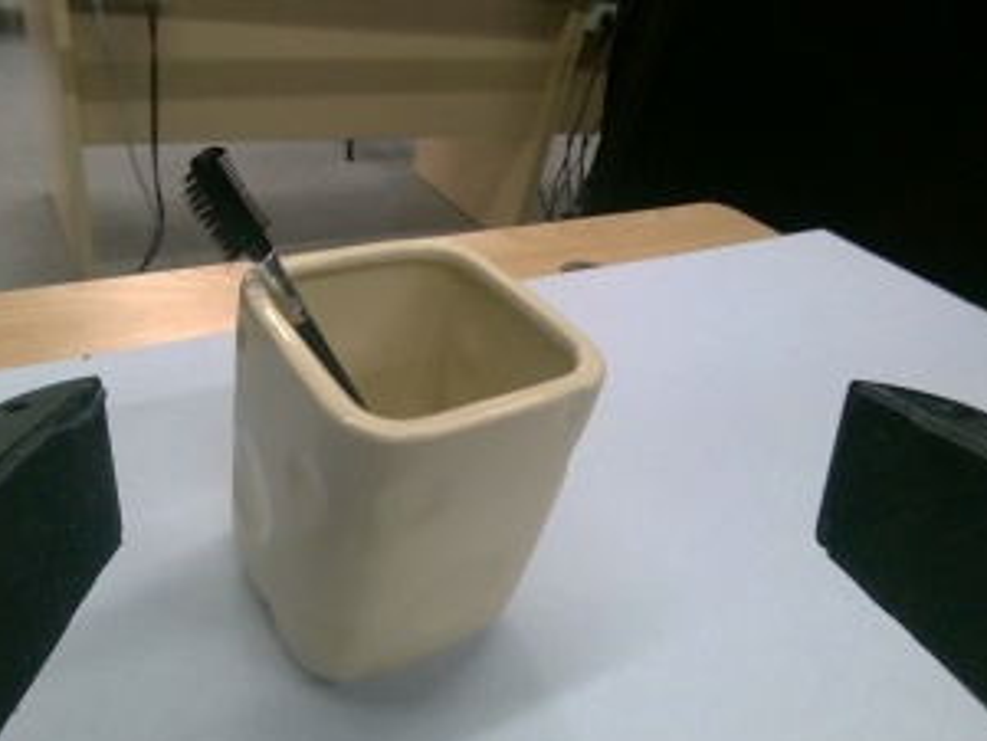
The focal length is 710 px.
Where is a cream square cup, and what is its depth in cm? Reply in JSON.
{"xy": [404, 477], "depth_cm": 15.9}
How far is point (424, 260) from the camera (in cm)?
22.4
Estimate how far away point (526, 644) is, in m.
0.24
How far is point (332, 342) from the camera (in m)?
0.23
